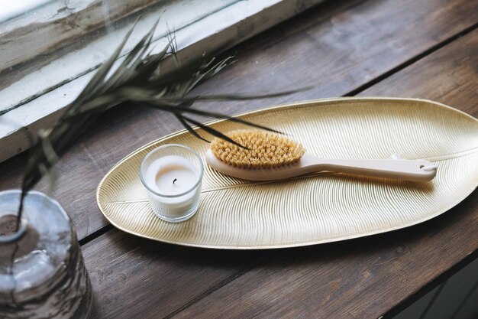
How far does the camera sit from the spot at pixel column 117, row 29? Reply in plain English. 93.9 cm.
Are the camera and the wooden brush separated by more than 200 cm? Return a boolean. False
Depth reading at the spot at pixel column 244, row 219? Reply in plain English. 80.6 cm from the camera.
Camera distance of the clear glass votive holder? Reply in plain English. Roughly 80.1 cm from the viewpoint.
